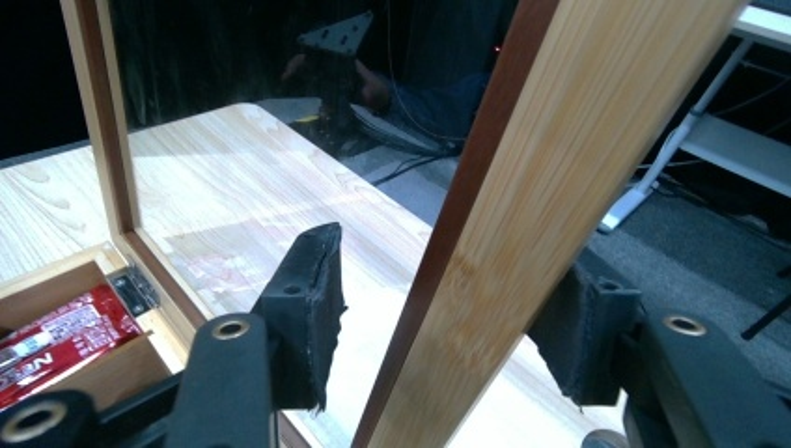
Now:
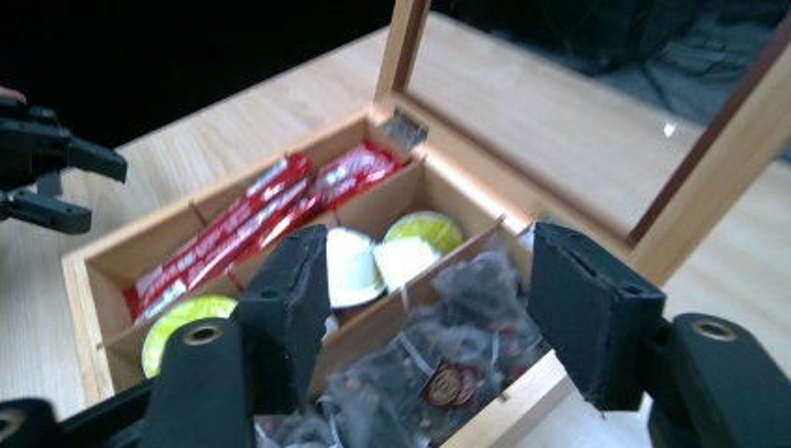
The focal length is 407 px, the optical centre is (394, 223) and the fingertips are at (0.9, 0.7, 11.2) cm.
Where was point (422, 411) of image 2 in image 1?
out of view
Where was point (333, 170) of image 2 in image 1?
[28, 337]
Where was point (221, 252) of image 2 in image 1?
out of view
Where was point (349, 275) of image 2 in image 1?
out of view
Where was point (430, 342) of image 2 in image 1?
out of view
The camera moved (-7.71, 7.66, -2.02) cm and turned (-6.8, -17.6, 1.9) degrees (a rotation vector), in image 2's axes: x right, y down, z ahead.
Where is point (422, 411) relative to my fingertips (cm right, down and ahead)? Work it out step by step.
In image 1: out of view, so can't triangulate
Estimated depth ≈ 17.8 cm
Right of the camera = (x − centre x) × depth ÷ focal length = (422 − 394) × 17.8 ÷ 407 = 1.2 cm
Down from the camera = (y − centre y) × depth ÷ focal length = (411 − 223) × 17.8 ÷ 407 = 8.2 cm
Offset = (right, down, depth) − fingertips = (1.2, 8.2, 17.8) − (0.9, 0.7, 11.2) = (0.3, 7.5, 6.6) cm
Between the fingers? no
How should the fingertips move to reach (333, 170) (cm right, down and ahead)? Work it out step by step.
In image 1: (28, 337)
Lens distortion: small
Corrected for the turn = (28, 337) rotated by (6.8, 17.6, -1.9) degrees = (217, 278)
Shift in x = 217 − 333 = -116 px
Pixels from centre = 217 − 394 = -177 px
Depth = (focal length × move right − pixels from centre × move ahead) ÷ shift = (407 × (-7.71) − (-177) × (-2.02)) ÷ (-116) = (-3137.97 − 357.54) ÷ (-116) = -3495.51 ÷ (-116) = 30.1 cm
Right of the camera = (x − centre x) × depth ÷ focal length = (333 − 394) × 30.1 ÷ 407 = -4.5 cm
Down from the camera = (y − centre y) × depth ÷ focal length = (170 − 223) × 30.1 ÷ 407 = -3.9 cm
Offset = (right, down, depth) − fingertips = (-4.5, -3.9, 30.1) − (0.9, 0.7, 11.2) = (-5.4, -4.6, 18.9) cm
Between the fingers? no
